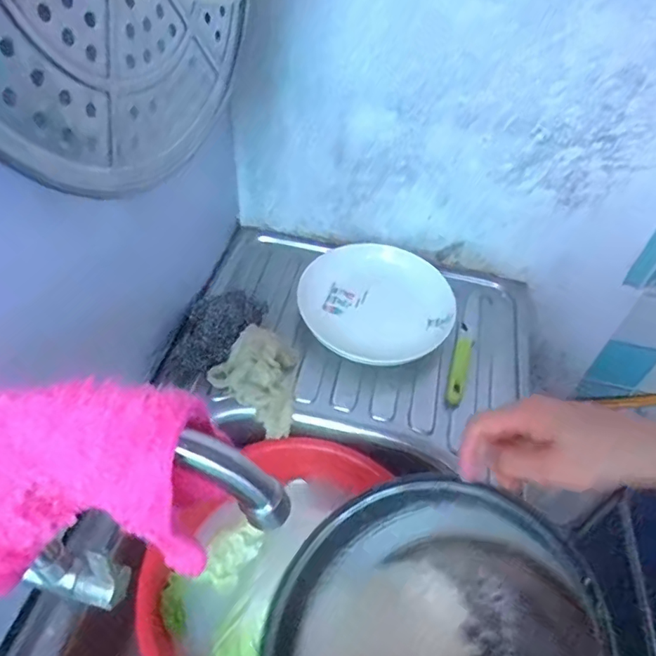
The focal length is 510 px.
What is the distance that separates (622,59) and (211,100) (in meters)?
0.402

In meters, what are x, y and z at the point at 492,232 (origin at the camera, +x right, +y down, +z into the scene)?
(0.220, -0.127, 0.688)

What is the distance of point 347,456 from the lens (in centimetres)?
58.4

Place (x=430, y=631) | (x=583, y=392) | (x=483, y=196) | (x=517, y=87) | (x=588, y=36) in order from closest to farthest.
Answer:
(x=430, y=631) < (x=588, y=36) < (x=517, y=87) < (x=483, y=196) < (x=583, y=392)

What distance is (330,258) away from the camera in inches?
27.30

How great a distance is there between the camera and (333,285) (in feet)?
2.256

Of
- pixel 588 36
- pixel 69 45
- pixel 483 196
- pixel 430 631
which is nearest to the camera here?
pixel 69 45

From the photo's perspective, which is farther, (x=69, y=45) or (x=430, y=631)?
(x=430, y=631)

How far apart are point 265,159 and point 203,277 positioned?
0.204 m

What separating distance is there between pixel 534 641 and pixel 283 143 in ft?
1.932

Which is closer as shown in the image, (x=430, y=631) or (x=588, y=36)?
(x=430, y=631)

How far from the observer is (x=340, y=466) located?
58.9 centimetres

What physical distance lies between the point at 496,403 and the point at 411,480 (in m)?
0.237

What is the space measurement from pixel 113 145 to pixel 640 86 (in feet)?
1.696

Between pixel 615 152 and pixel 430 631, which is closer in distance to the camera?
pixel 430 631

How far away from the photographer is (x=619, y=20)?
477 mm

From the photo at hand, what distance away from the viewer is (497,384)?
0.620 meters

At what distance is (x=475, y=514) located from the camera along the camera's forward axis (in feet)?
1.330

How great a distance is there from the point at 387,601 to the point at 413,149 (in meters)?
0.492

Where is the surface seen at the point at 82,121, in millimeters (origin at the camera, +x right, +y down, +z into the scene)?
(-158, -133, 331)

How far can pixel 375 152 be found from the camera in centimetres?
64.1

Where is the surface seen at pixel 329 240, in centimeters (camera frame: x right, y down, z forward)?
(0.2, -12.6, 74.3)

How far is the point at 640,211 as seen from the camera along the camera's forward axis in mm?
634
